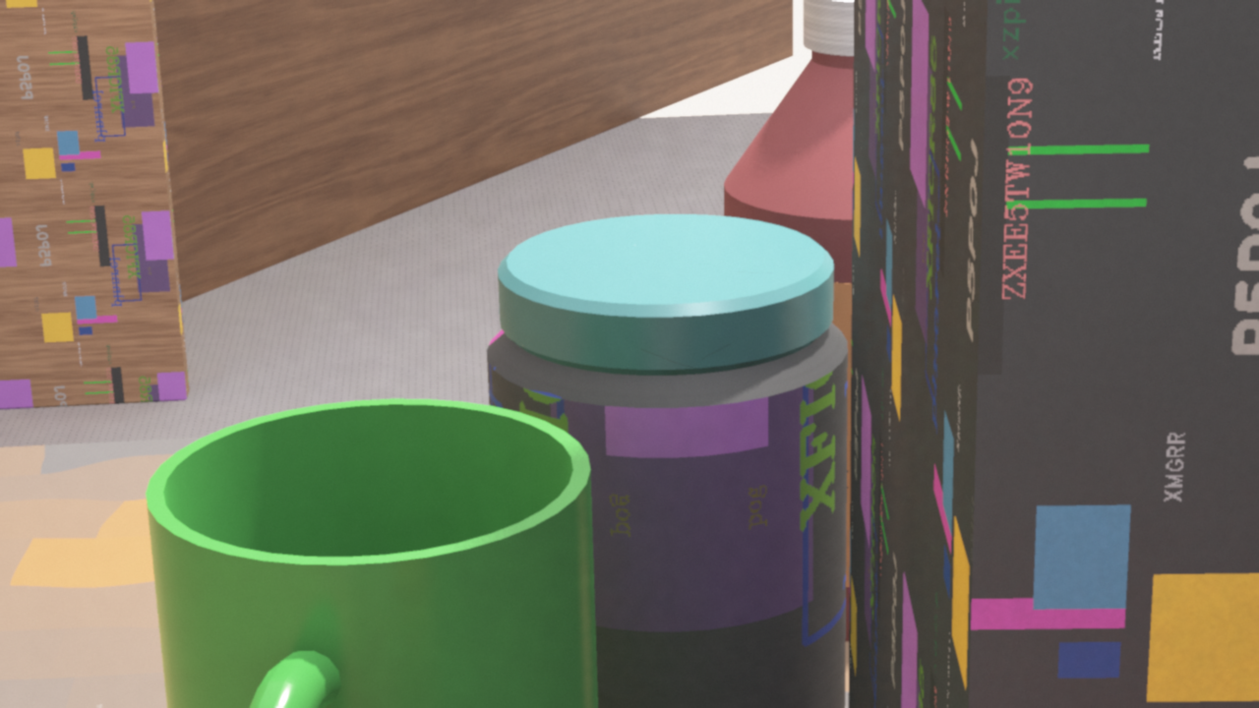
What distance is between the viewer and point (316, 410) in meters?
0.429

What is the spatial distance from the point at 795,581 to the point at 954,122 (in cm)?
22.1

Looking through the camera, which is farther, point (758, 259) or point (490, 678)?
point (758, 259)

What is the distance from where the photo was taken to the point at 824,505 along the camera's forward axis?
1.566 feet

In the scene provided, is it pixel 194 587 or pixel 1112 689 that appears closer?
pixel 1112 689

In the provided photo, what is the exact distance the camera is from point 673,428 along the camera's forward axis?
45.3cm

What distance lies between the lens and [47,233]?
3.201 meters

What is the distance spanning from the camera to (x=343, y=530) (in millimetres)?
438

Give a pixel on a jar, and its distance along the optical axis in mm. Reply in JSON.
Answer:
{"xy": [694, 447], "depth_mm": 455}

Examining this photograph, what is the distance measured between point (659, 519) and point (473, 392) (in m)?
2.852

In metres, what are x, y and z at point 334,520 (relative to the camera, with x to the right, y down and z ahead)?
(-0.057, 0.032, 0.437)

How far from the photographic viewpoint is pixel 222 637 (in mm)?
373

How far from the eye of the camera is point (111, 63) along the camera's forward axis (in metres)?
3.131

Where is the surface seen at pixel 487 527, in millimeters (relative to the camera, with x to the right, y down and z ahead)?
(-27, 33, 435)

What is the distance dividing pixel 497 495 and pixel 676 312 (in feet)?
0.171

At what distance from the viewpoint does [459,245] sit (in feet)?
13.240

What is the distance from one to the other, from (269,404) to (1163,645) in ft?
10.082
